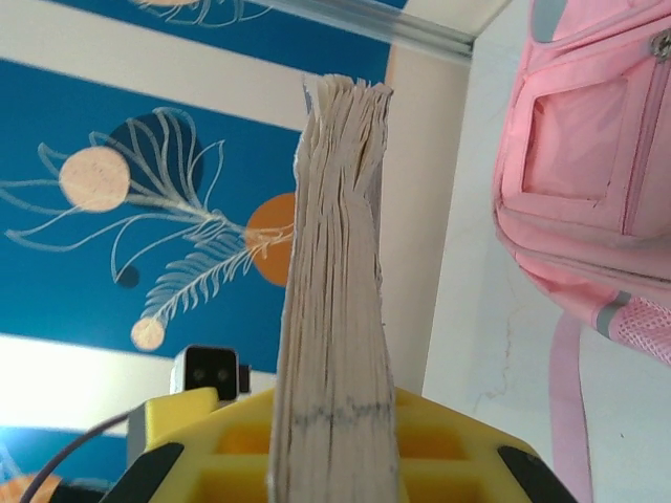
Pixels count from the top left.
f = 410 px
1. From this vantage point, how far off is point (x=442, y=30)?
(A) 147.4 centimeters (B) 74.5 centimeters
B
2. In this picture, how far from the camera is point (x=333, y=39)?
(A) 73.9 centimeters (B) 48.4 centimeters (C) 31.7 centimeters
A
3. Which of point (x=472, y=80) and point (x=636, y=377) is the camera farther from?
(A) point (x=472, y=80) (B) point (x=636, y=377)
A
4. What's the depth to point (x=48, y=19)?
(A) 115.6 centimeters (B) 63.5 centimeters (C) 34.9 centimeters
B
